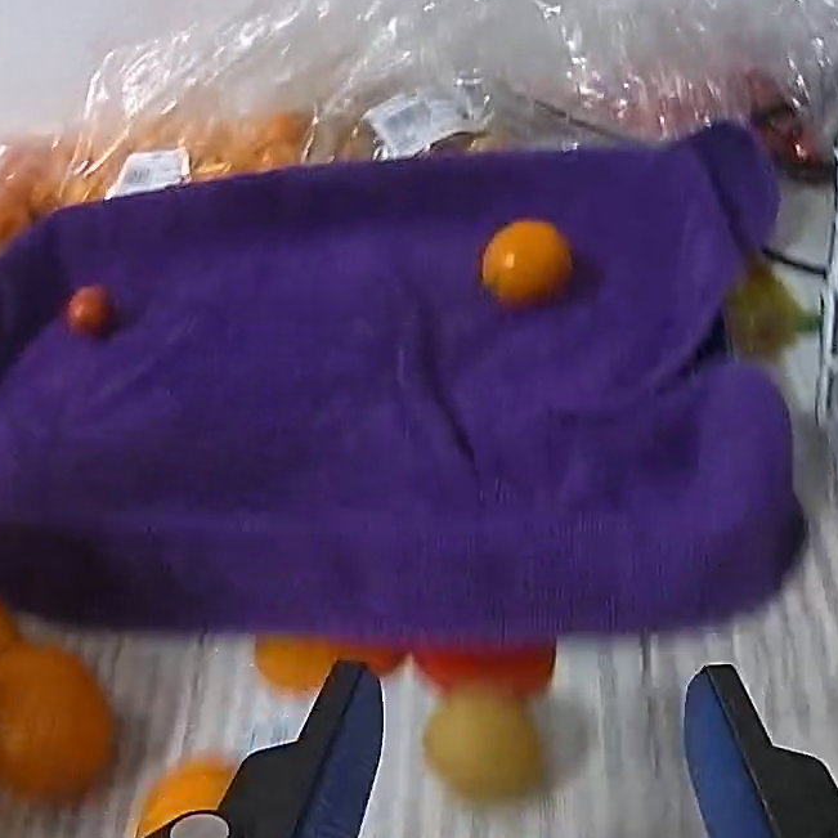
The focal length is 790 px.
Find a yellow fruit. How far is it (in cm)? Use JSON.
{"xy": [484, 745], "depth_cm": 16.1}
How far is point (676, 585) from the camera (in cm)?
18.0
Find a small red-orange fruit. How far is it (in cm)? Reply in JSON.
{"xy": [88, 308], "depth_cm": 30.1}
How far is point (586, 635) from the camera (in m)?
0.19
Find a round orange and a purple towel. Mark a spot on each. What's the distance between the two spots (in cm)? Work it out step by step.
Round orange: at (525, 263), depth ≈ 27.8 cm
Purple towel: at (323, 430), depth ≈ 25.4 cm
Difference in the image plane ≈ 9.0 cm
Depth difference = 27.8 - 25.4 = 2.4 cm
Total distance = √(difference in the image plane² + depth difference²) = √(9.0² + 2.4²) = 9.3 cm
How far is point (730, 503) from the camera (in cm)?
17.8
